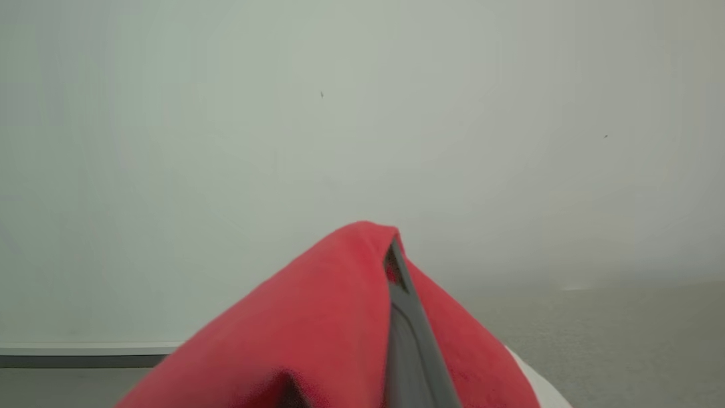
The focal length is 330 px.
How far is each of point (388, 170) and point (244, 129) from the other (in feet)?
0.854

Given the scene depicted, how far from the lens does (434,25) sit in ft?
1.725

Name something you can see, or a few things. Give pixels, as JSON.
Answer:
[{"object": "cloth", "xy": [311, 342]}]

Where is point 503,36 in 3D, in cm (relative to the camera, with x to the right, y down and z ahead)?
(22.9, -27.2, 53.1)

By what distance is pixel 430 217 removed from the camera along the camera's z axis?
25.13 inches

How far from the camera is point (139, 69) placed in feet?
1.788

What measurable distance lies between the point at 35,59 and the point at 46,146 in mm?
143

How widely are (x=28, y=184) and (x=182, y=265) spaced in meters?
0.305

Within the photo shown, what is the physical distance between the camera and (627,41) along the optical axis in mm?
530

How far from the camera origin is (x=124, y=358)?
73.6cm

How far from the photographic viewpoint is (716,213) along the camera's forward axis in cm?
63.9

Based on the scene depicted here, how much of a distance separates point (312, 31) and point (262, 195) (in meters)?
0.291

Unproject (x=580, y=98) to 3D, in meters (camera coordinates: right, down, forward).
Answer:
(0.382, -0.186, 0.562)

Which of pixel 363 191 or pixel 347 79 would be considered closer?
pixel 347 79

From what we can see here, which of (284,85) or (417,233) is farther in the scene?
(417,233)

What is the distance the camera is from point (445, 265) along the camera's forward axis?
2.219 feet

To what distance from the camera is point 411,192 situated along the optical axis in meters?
0.620

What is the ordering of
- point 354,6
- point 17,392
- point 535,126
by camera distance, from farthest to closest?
point 17,392 > point 535,126 > point 354,6
